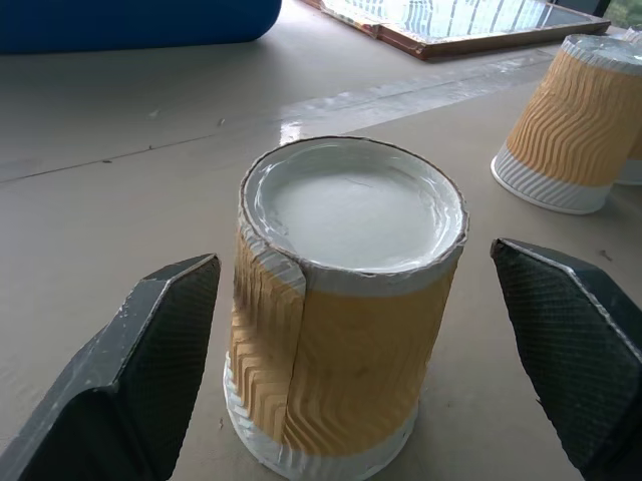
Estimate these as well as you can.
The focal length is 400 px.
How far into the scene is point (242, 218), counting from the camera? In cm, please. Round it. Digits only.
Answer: 9
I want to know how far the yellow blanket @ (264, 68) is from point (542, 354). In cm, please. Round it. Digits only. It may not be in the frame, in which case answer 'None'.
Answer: None
